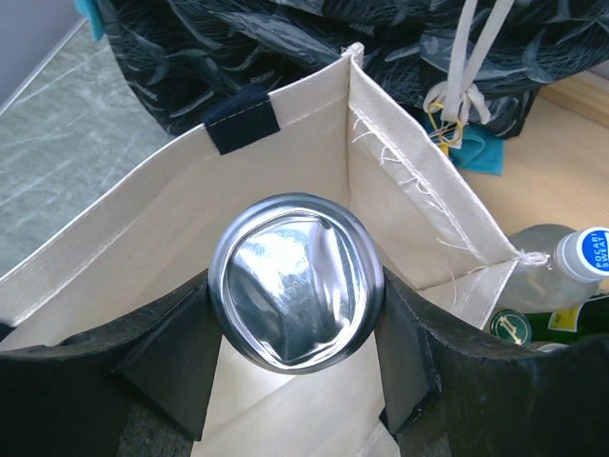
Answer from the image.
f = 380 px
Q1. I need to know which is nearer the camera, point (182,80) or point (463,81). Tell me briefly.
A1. Point (463,81), by the look of it.

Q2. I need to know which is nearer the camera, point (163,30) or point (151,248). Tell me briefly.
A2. Point (151,248), by the look of it.

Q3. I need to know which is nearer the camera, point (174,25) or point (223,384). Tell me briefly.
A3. Point (174,25), by the look of it.

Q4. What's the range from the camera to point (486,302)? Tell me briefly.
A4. 6.4 inches, roughly.

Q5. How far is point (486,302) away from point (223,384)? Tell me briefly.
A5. Estimated: 12.7 inches.

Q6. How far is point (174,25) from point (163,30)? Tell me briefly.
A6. Roughly 0.4 inches.

